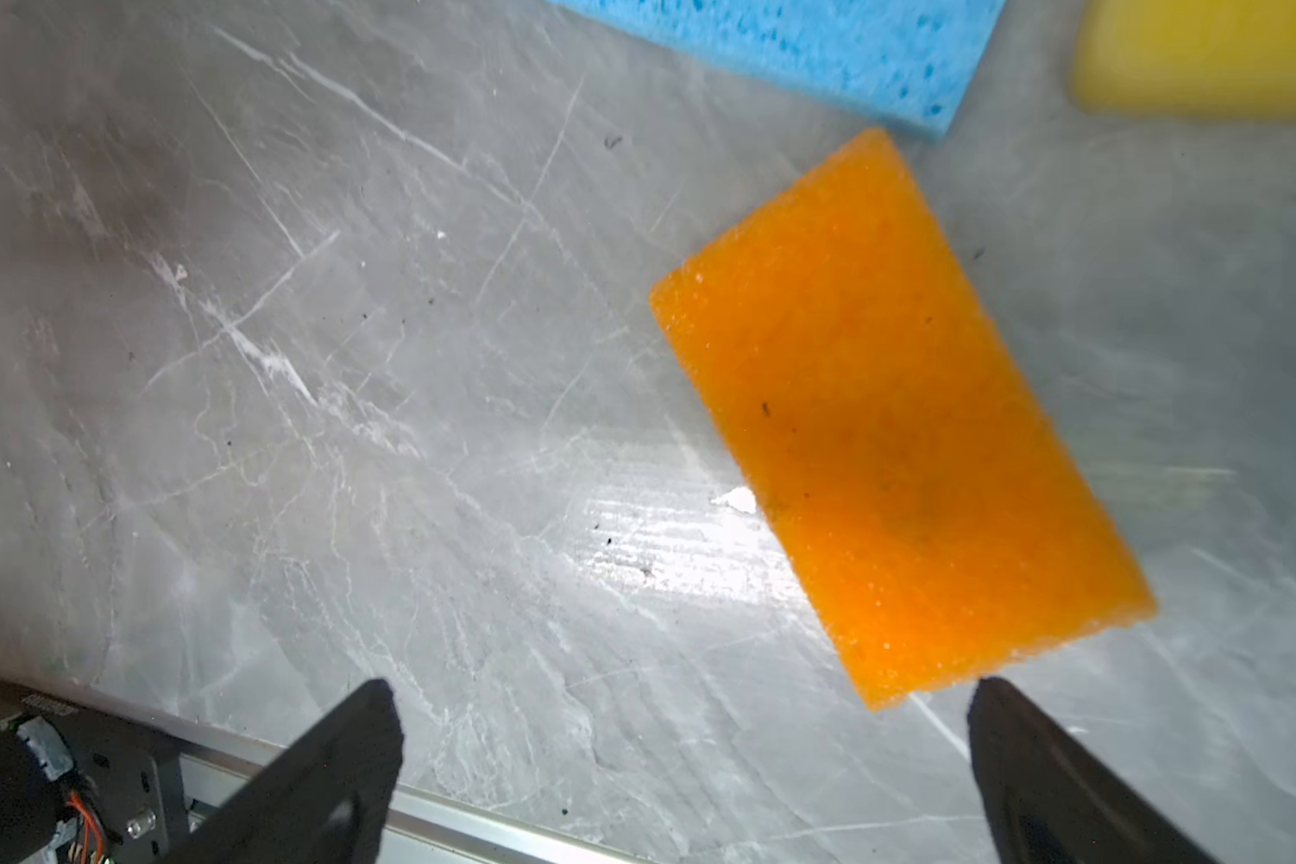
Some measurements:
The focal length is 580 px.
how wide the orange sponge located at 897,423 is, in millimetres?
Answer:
67
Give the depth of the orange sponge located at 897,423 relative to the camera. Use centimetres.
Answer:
13.8
